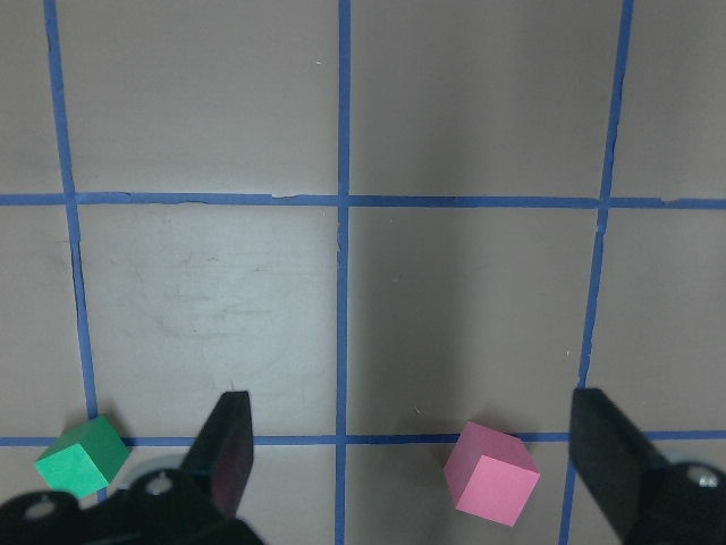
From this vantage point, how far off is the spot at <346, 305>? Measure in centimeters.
~49.3 centimeters
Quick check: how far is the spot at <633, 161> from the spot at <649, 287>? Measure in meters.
~0.121 meters
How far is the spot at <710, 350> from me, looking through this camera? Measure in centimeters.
~52.4 centimeters
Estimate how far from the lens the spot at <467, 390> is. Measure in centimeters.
~51.9 centimeters
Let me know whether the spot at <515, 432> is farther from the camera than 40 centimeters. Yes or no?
Yes
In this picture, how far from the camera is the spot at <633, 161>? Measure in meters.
~0.476 meters
